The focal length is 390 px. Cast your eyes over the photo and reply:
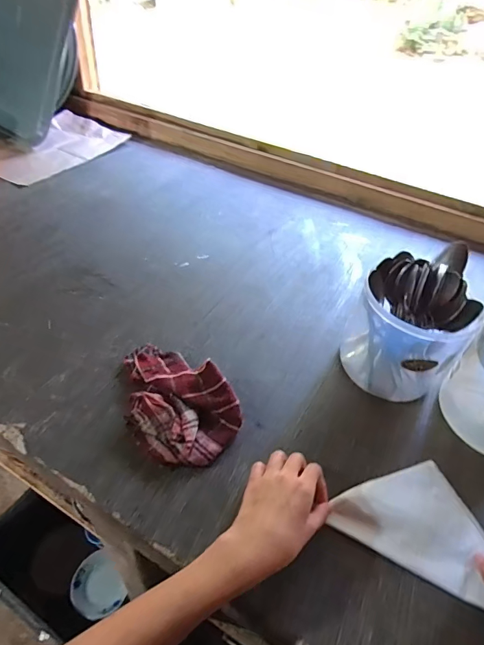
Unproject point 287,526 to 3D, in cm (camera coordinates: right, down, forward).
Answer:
(4.0, 17.8, 34.2)

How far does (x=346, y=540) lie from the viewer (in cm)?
39.3

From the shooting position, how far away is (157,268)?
0.68 meters

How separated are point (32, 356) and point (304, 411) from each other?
1.222 feet

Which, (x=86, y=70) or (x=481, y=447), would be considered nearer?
(x=481, y=447)

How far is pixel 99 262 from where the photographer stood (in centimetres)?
67.8

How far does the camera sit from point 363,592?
0.36m

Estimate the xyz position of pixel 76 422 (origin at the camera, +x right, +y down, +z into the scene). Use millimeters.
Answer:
(-197, 118, 460)

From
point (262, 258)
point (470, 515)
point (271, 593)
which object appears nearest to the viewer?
point (271, 593)

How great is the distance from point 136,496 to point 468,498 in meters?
0.37

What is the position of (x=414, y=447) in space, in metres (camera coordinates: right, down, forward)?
(0.210, 0.151, 0.472)

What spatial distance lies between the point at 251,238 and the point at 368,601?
0.60m

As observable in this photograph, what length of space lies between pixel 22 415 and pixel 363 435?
416 millimetres

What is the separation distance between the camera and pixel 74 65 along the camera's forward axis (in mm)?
1042

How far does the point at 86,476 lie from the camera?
16.52 inches

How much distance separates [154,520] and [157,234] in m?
0.53

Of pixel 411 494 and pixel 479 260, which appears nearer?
pixel 411 494

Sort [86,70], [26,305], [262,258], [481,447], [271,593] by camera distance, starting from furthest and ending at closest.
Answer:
1. [86,70]
2. [262,258]
3. [26,305]
4. [481,447]
5. [271,593]

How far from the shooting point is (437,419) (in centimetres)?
50.5

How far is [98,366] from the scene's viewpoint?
52.3 cm

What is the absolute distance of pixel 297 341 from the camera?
0.58 meters

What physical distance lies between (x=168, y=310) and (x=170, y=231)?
0.756 ft

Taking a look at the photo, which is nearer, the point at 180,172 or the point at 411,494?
the point at 411,494
